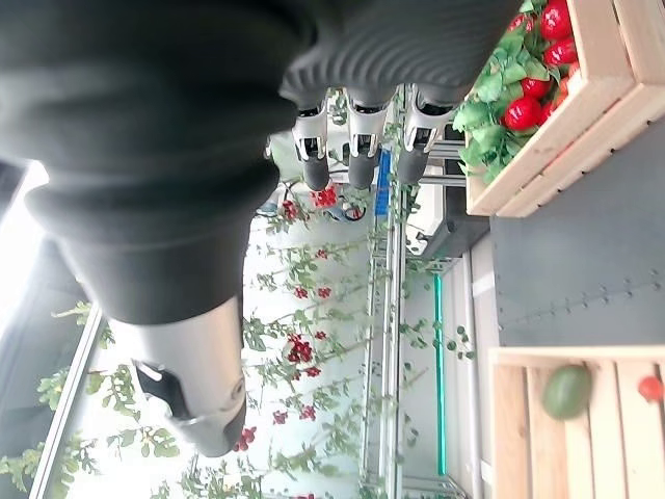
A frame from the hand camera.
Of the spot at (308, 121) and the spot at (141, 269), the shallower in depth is the spot at (141, 269).
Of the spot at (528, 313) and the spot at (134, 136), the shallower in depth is the spot at (134, 136).
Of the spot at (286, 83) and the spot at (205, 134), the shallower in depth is the spot at (205, 134).
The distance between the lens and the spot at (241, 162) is 3.1 inches.
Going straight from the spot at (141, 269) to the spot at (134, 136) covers 1.2 inches.
